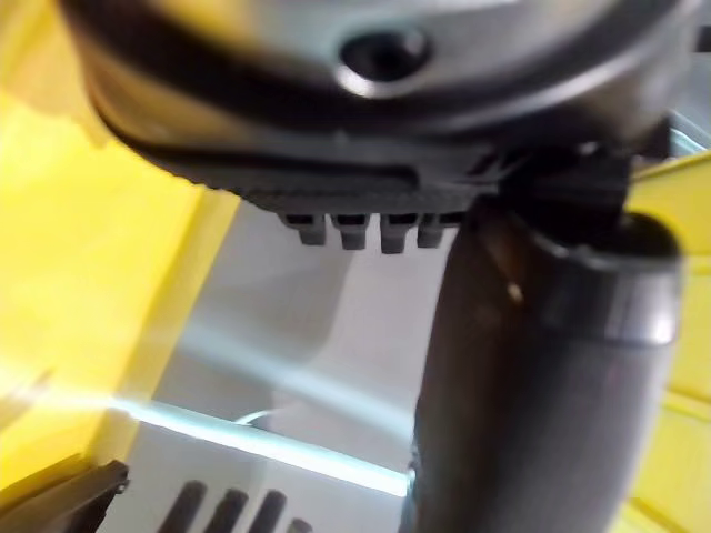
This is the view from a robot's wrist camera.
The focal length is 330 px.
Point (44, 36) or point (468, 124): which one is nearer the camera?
point (468, 124)
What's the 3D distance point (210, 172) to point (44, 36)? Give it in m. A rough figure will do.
0.16 m
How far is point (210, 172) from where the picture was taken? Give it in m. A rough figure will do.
0.06 m
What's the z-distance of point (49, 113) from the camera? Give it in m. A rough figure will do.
0.15 m
